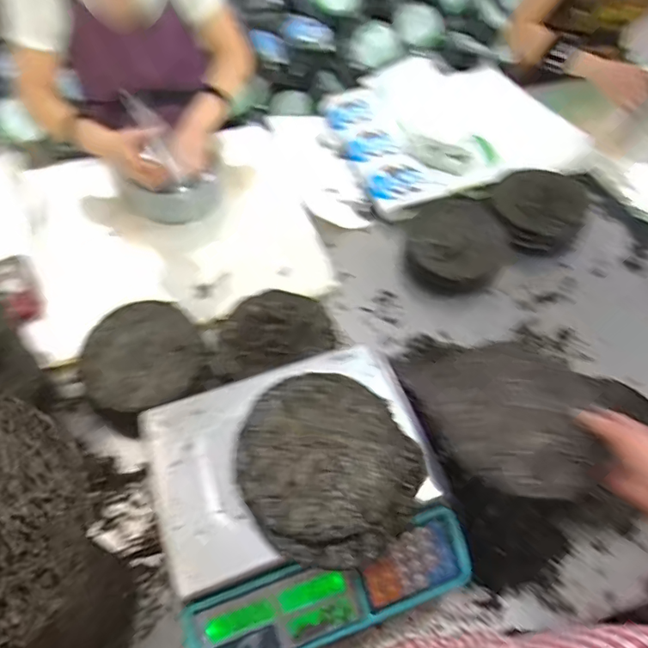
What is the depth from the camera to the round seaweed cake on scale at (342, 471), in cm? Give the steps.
Edges: (334, 374), (334, 570)
True size parallel to the image plane ≈ 23.1 cm
Size in pixels = 570 - 374 = 196 px
Focal length ≈ 490 px
Distance = focal length · true size / size in pixels = 490 · 23.1 / 196 = 57.8 cm
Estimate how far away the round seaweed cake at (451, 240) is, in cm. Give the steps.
Edges: (404, 251), (512, 251)
True size parallel to the image plane ≈ 21.6 cm
Size in pixels = 512 - 404 = 108 px
Distance = focal length · true size / size in pixels = 490 · 21.6 / 108 = 98.0 cm
